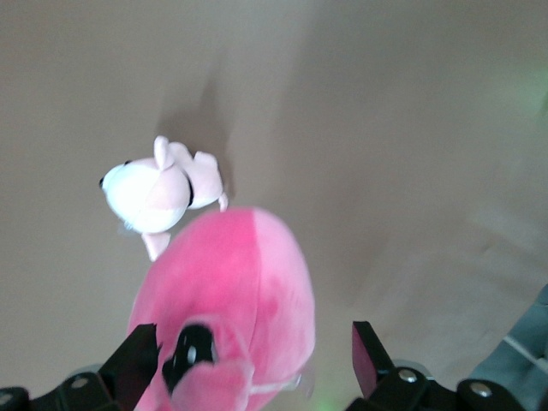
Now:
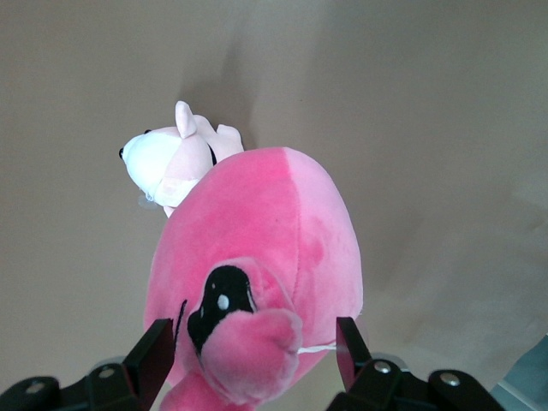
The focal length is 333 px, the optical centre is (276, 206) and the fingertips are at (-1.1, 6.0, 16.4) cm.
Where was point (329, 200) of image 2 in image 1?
[287, 259]
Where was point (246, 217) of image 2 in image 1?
[216, 275]
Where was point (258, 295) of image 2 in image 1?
[220, 348]
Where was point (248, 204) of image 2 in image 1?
[219, 264]
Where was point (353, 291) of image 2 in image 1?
[303, 338]
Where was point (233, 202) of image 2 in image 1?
[207, 261]
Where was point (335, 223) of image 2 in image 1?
[291, 281]
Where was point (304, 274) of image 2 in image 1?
[260, 327]
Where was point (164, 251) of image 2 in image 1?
[145, 297]
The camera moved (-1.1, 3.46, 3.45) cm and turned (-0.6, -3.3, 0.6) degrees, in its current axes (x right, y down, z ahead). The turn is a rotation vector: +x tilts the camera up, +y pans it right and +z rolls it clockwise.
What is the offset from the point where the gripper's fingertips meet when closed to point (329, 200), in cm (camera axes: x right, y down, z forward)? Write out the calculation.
Match in image 1: (287, 259)
Lens distortion: small
Without the rotation = (287, 259) rotated by (0.6, 3.3, -0.6) degrees = (307, 255)
Disparity in y = 255 - 200 = 55 px
Pixels from centre = 255 - 206 = 49 px
Depth = (focal length * move down - pixels from centre * move ahead) / disparity = (333 * 3.46 - 49 * 3.45) / 55 = (1152.18 - 169.05) / 55 = 983.13 / 55 = 17.9 cm
Right of the camera = (x - centre x) * depth / focal length = (329 - 276) * 17.9 / 333 = 2.8 cm
Down from the camera = (y - centre y) * depth / focal length = (200 - 206) * 17.9 / 333 = -0.3 cm
Offset = (right, down, depth) - fingertips = (2.8, -0.3, 17.9) - (-1.1, 6.0, 16.4) = (3.9, -6.3, 1.5) cm
Would closing now pinch that exact spot? no
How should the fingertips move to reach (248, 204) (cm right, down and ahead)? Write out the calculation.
Match in image 1: (219, 264)
Lens distortion: small
Without the rotation = (219, 264) rotated by (0.6, 3.3, -0.6) degrees = (239, 260)
Disparity in y = 260 - 204 = 56 px
Pixels from centre = 260 - 206 = 54 px
Depth = (focal length * move down - pixels from centre * move ahead) / disparity = (333 * 3.46 - 54 * 3.45) / 56 = (1152.18 - 186.3) / 56 = 965.88 / 56 = 17.2 cm
Right of the camera = (x - centre x) * depth / focal length = (248 - 276) * 17.2 / 333 = -1.4 cm
Down from the camera = (y - centre y) * depth / focal length = (204 - 206) * 17.2 / 333 = -0.1 cm
Offset = (right, down, depth) - fingertips = (-1.4, -0.1, 17.2) - (-1.1, 6.0, 16.4) = (-0.3, -6.1, 0.8) cm
Would closing now pinch that exact spot? no
